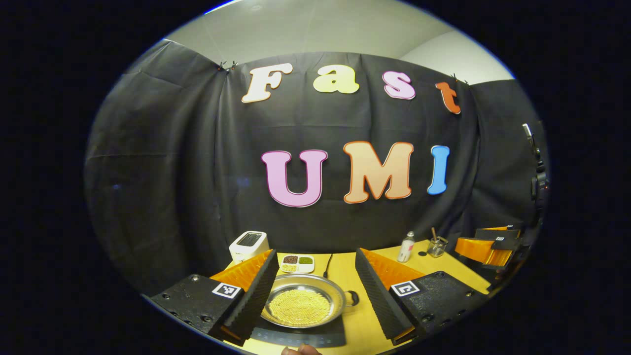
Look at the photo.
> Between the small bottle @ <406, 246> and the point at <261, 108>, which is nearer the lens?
small bottle @ <406, 246>
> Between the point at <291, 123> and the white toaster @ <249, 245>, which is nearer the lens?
white toaster @ <249, 245>
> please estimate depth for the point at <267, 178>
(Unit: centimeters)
71.9
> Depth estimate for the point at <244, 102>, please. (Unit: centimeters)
67.9
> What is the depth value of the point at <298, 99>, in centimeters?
65.6
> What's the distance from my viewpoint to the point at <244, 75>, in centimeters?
66.3
